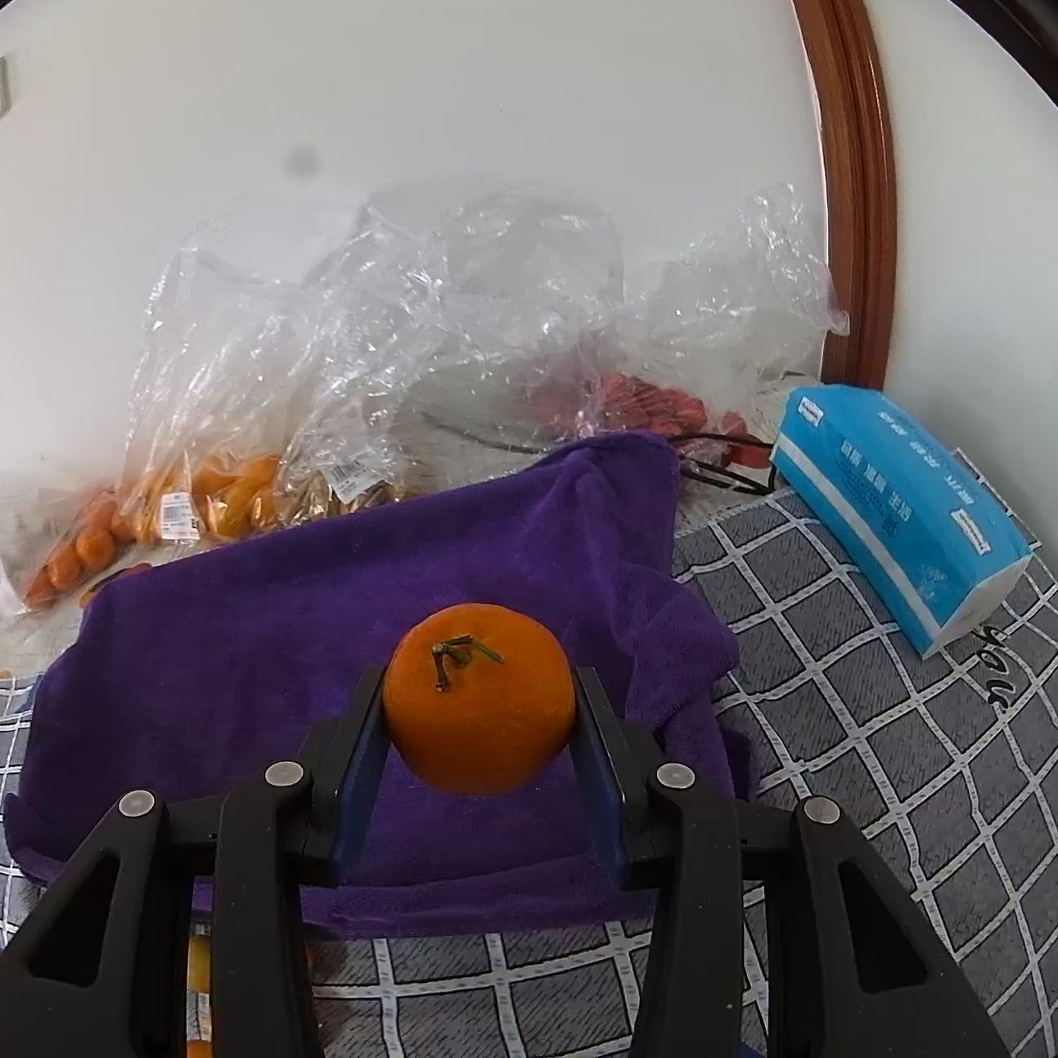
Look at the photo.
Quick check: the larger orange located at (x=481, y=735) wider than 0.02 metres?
yes
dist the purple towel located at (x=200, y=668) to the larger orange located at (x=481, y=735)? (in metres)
0.232
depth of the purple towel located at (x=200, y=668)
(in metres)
0.253
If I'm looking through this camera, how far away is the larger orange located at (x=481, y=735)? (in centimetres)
8.9
